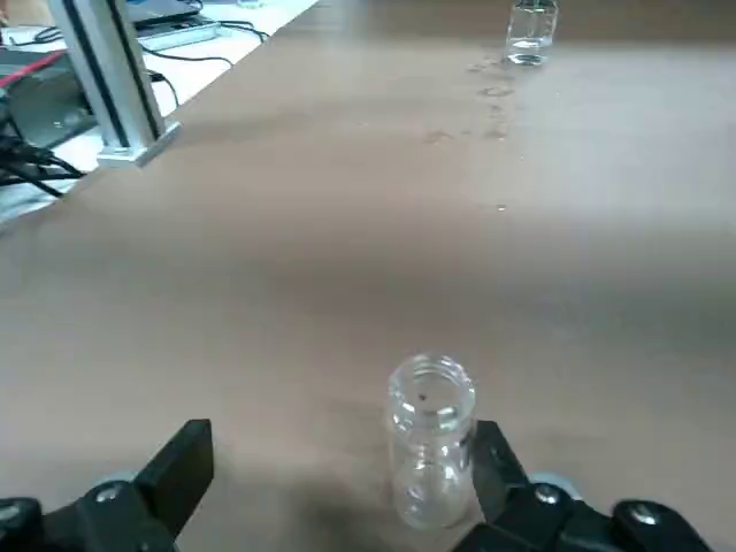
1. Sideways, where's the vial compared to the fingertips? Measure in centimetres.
Around 2.9 cm to the right.
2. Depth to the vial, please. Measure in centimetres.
Somewhere near 14.8 cm.
